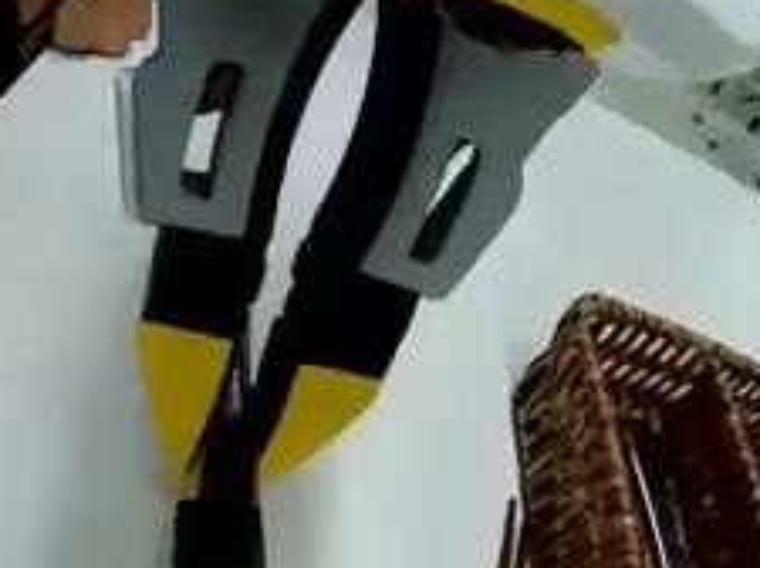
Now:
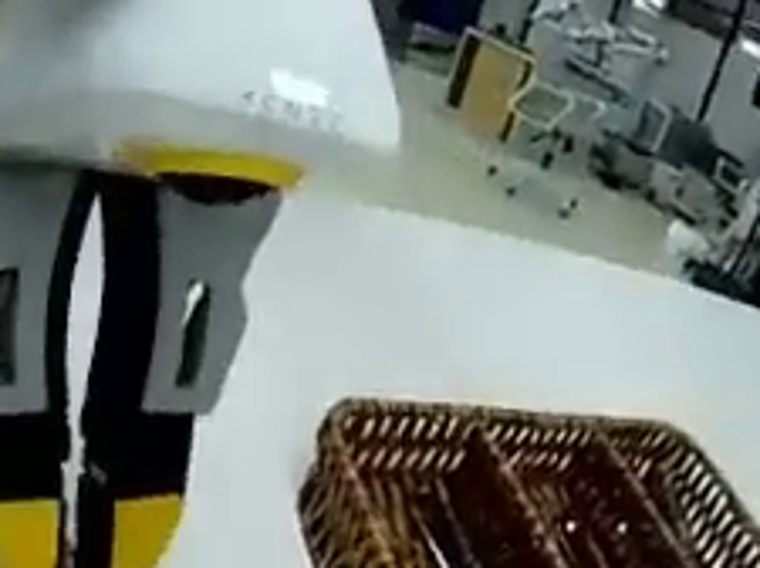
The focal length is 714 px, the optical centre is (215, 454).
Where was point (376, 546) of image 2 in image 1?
moved
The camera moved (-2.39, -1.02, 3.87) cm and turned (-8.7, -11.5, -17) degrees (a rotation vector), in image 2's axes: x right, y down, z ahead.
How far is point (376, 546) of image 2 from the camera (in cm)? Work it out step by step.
Same point in image 1: it moved, so can't triangulate
Depth by eye ~ 25.8 cm
